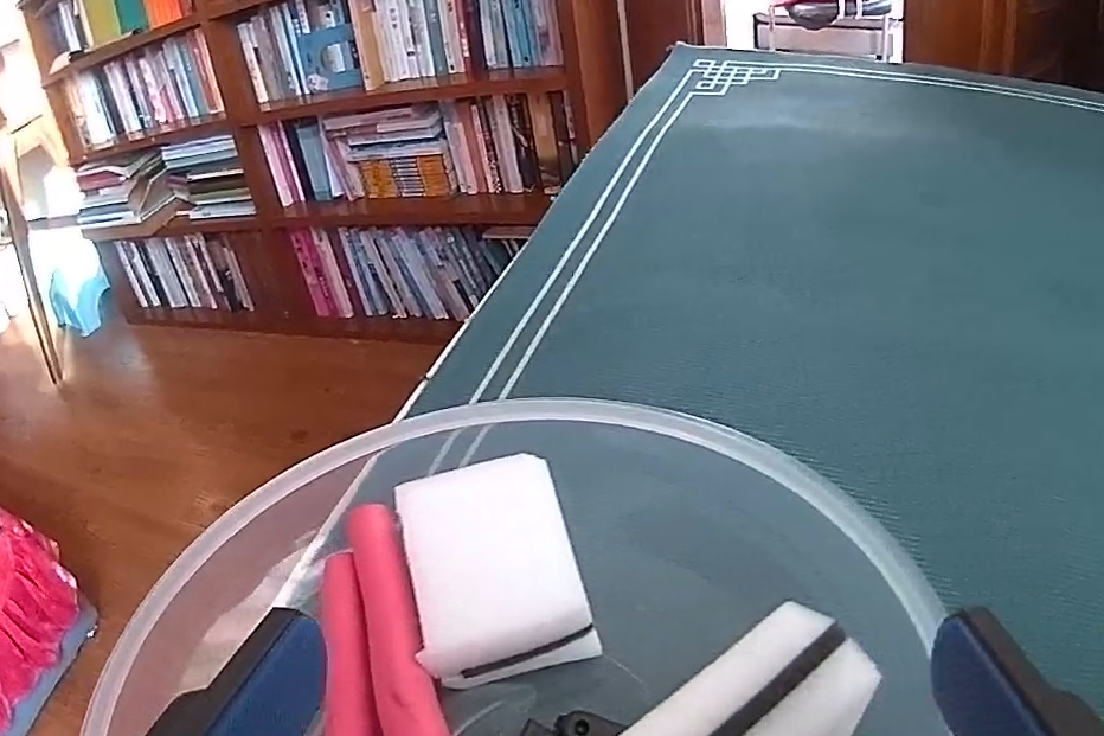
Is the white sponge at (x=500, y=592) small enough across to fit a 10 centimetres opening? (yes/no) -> yes
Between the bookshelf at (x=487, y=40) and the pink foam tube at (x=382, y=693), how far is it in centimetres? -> 123.0 centimetres
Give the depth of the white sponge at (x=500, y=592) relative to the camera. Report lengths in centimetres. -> 18.1 centimetres
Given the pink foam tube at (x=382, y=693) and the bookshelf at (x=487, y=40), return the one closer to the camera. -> the pink foam tube
